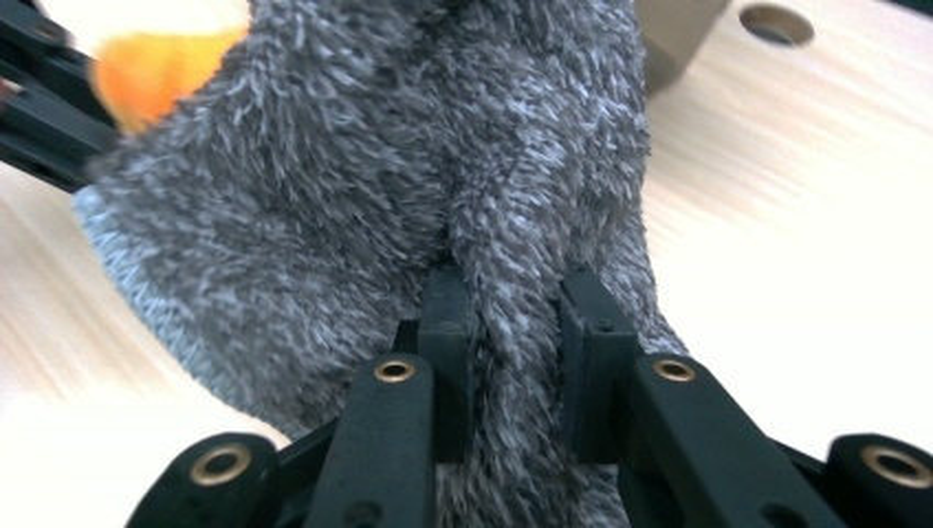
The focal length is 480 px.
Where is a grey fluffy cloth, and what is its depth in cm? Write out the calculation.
Pixel: (405, 133)
Edge pixels: (104, 263), (648, 263)
Apparent span = 648 - 104 = 544 px
Actual span ≈ 11.4 cm
Depth = focal length * actual span / apparent span = 480 * 11.4 / 544 = 10.1 cm
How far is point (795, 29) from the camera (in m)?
0.328
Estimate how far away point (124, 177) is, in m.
0.087
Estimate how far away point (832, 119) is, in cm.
27.9
